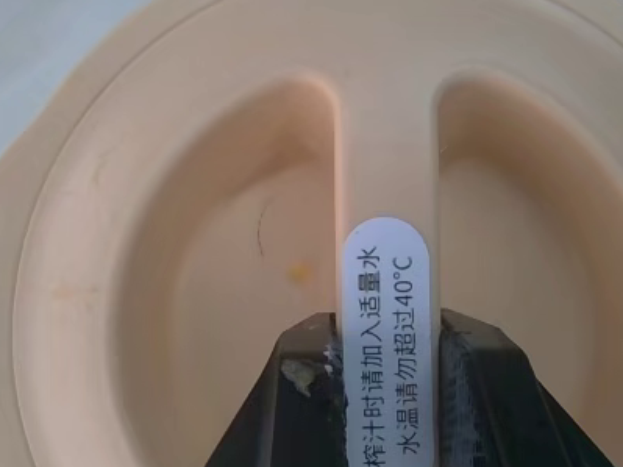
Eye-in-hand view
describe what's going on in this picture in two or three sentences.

a round beige plastic object, which looks like a lid, is seen close up with a raised bar across its middle. the bar has a white label with dark chinese text on it, and dark gripper fingers are on either side of it at the bottom. there are a few small marks on the beige surface.

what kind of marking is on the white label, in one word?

text

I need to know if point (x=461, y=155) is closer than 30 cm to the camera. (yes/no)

Yes

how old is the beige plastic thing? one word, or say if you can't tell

unknown

